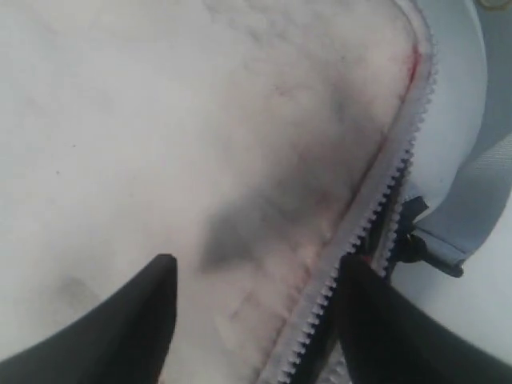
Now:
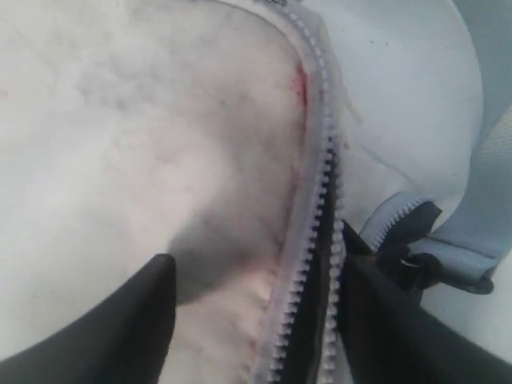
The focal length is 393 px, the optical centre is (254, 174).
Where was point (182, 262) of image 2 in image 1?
[265, 188]
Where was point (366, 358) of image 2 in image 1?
on the gripper
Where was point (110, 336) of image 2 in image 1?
on the gripper
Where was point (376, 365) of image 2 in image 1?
on the gripper
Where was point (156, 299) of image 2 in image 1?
on the gripper
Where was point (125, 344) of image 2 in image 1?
on the gripper
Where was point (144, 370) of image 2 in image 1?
on the gripper
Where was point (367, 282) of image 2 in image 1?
on the gripper
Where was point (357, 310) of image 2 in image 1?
on the gripper
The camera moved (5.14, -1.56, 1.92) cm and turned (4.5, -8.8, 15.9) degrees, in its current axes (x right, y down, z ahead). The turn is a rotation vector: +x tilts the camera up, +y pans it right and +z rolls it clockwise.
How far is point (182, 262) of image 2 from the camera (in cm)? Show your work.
Same point in image 1: (265, 188)
Lens distortion: small
With the camera's turn undone = (265, 188) rotated by (-4.5, 8.8, -15.9) degrees = (333, 207)
Disparity in x = 333 - 182 = 151 px
Pixels from centre = 333 - 254 = 79 px
Depth = (focal length · move right - pixels from centre · move ahead) / disparity = (393 · 5.14 - 79 · 1.92) / 151 = (2020.02 - 151.68) / 151 = 1868.34 / 151 = 12.4 cm
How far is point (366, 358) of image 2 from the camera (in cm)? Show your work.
Same point in image 1: it moves with the camera, so can't triangulate
Depth by eye ≈ 9.6 cm
